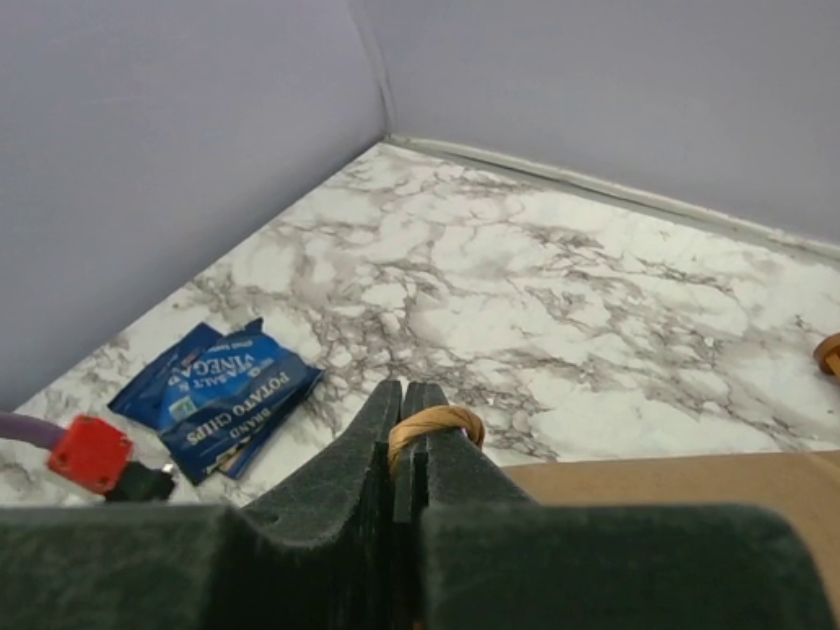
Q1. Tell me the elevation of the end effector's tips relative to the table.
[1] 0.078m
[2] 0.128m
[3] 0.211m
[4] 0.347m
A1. [4]

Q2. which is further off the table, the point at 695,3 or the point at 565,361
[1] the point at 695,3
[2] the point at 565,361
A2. [1]

